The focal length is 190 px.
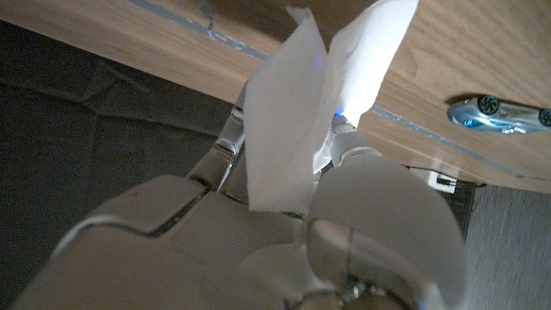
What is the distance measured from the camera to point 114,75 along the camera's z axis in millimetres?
364

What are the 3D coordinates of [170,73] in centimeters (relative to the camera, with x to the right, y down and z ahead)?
(-18.5, -13.9, 32.7)

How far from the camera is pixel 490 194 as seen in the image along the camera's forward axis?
50.71 inches

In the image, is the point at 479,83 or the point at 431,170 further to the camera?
the point at 431,170

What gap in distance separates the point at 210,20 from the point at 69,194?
433 millimetres

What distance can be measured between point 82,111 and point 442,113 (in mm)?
568

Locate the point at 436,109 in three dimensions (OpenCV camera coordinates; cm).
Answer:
(16.7, -5.1, 20.2)

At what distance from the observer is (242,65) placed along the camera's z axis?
225 millimetres

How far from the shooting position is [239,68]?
234mm

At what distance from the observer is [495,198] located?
4.147 feet

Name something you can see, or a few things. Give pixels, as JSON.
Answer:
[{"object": "napkin", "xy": [301, 113]}]

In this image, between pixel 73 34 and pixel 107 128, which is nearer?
pixel 73 34

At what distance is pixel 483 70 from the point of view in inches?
5.17

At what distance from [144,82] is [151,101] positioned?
3.4cm

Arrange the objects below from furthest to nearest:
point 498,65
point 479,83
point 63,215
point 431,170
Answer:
1. point 431,170
2. point 63,215
3. point 479,83
4. point 498,65

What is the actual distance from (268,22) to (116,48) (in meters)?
0.274

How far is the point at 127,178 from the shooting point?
389 mm

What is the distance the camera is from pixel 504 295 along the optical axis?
1.175 m
